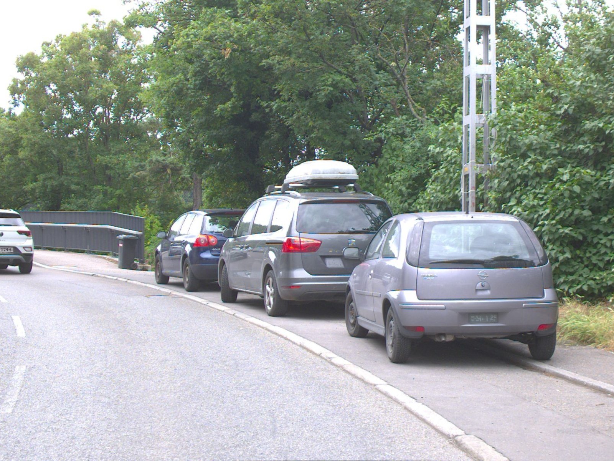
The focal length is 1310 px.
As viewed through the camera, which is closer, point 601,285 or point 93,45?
point 601,285

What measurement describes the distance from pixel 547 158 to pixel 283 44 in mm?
6245

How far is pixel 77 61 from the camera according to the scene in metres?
50.3

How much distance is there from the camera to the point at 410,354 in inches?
482

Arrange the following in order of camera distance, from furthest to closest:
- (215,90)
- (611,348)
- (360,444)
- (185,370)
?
(215,90)
(611,348)
(185,370)
(360,444)

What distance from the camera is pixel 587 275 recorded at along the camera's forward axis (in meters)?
15.1

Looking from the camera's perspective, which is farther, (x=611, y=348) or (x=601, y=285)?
(x=601, y=285)

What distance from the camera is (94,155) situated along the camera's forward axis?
5091cm

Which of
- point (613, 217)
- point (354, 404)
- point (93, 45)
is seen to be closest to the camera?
point (354, 404)

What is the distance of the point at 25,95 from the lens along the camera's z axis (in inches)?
1982

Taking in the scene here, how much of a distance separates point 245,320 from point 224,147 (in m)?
14.2

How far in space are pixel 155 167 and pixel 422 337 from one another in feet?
123

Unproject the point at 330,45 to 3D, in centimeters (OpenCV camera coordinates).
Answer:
(37, -289, 2069)

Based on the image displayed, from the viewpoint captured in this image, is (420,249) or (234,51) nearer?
(420,249)

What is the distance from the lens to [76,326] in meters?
17.3

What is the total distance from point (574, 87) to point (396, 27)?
823 centimetres

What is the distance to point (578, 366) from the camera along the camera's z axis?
40.3 feet

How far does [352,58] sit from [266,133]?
756cm

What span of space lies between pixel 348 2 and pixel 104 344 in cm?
779

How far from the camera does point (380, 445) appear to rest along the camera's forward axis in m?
8.45

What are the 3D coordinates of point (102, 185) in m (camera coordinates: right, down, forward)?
(-7.95, -1.74, 51.15)

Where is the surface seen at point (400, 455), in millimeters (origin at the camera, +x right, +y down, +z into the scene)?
(586, 1398, 8224)

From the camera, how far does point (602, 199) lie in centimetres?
1525
